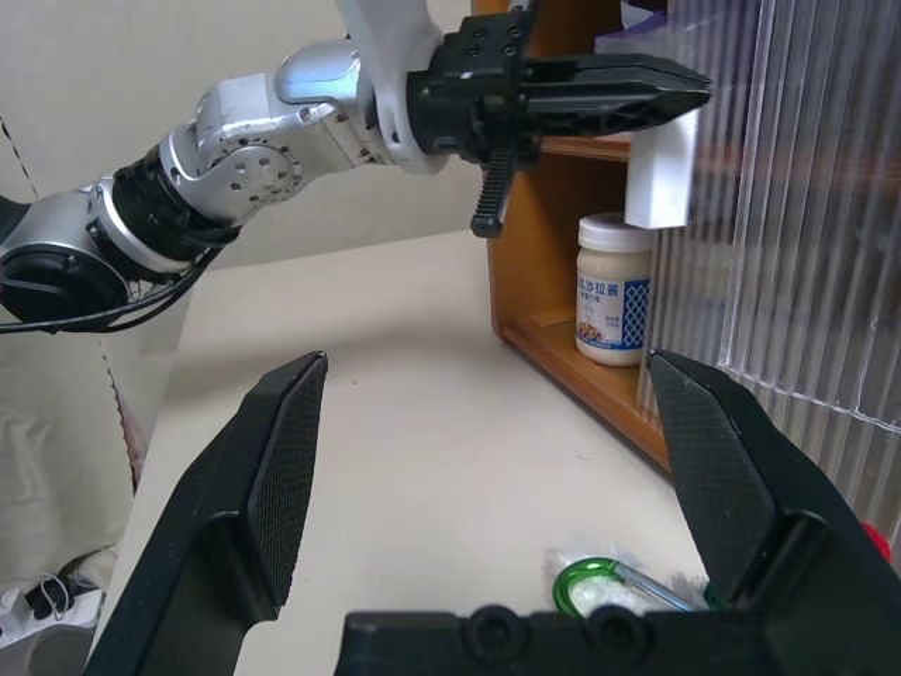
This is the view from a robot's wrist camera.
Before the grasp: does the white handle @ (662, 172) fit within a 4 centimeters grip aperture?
Yes.
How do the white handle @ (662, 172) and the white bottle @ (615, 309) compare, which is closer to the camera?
The white handle.
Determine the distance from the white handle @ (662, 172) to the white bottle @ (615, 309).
12.3 centimeters.
